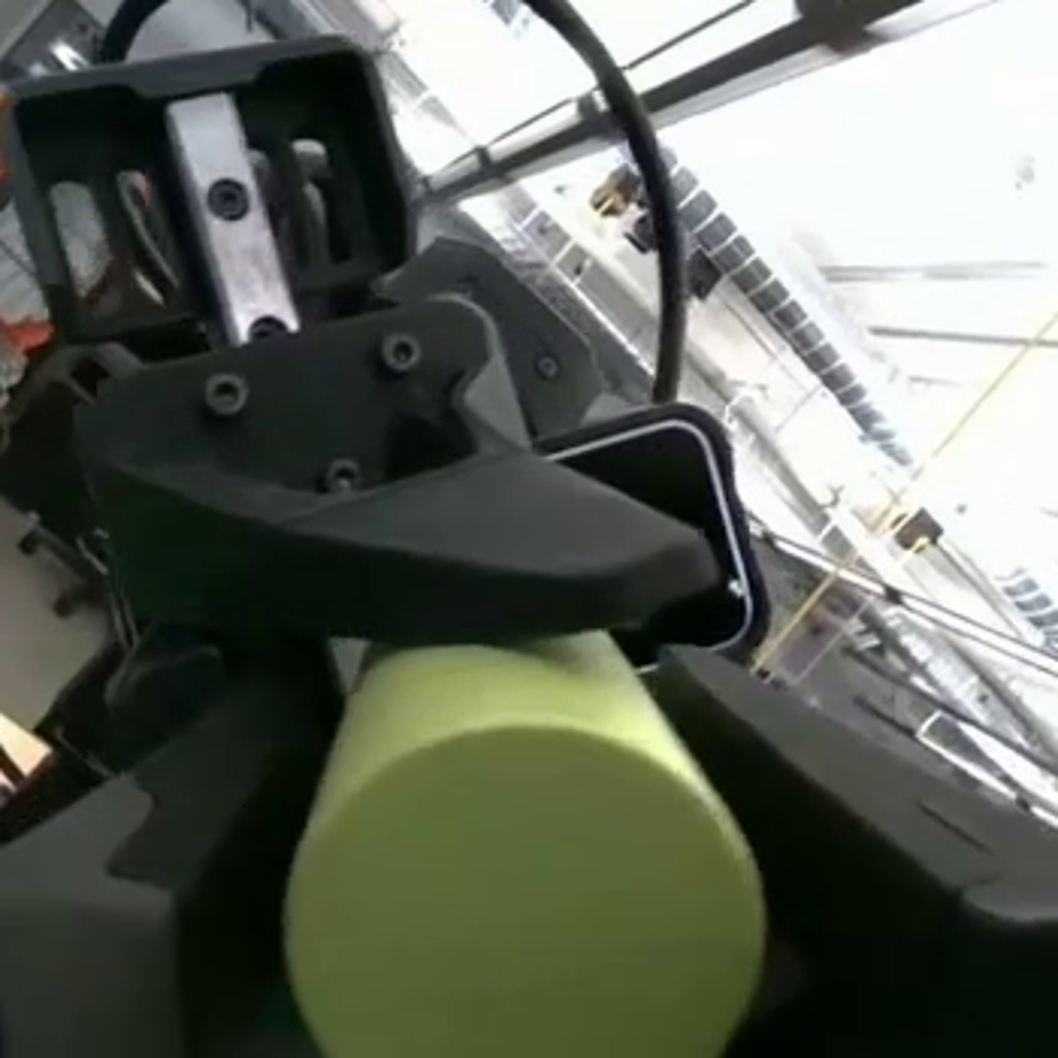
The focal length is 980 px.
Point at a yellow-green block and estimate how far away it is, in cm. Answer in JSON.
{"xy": [524, 896], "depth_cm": 6.2}
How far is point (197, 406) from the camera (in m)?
0.117
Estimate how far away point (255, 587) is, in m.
0.097
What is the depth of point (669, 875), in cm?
6.3
